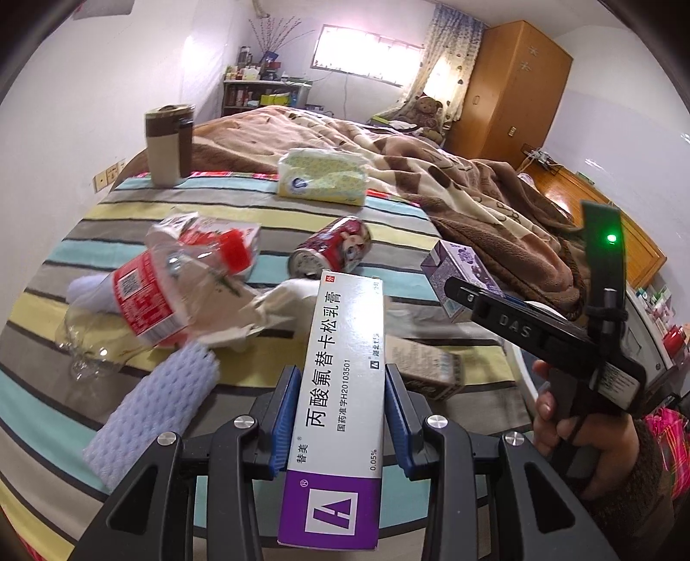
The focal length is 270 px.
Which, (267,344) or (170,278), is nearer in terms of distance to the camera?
(170,278)

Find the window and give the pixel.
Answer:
[367,56]

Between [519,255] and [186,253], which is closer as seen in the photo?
[186,253]

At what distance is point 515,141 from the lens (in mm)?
1455

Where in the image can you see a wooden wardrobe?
(518, 86)

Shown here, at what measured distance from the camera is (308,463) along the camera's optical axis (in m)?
0.08

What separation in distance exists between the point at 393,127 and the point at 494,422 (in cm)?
237.8

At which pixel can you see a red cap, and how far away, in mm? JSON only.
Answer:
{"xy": [234, 251], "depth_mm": 161}

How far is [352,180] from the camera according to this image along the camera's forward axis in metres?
0.37

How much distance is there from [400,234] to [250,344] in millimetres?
263

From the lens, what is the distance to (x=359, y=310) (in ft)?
0.43

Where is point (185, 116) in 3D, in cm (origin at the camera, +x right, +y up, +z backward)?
(-23.4, 27.7, -26.9)

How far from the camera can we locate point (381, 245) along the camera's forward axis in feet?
1.08

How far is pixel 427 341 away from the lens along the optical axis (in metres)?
0.24

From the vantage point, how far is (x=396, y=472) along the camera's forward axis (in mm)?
149

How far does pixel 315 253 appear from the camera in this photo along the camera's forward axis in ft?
0.69

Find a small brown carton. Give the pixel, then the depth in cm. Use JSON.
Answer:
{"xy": [431, 371], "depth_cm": 17.7}

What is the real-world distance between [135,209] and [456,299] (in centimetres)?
41.8

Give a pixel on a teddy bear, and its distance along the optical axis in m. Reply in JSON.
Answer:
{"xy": [425, 112], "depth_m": 1.924}

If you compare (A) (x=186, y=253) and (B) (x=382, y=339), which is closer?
(B) (x=382, y=339)

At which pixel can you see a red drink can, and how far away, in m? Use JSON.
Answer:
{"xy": [332, 248], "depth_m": 0.220}

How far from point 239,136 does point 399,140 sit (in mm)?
558

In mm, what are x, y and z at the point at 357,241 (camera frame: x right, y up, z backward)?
(14, 59, -248)
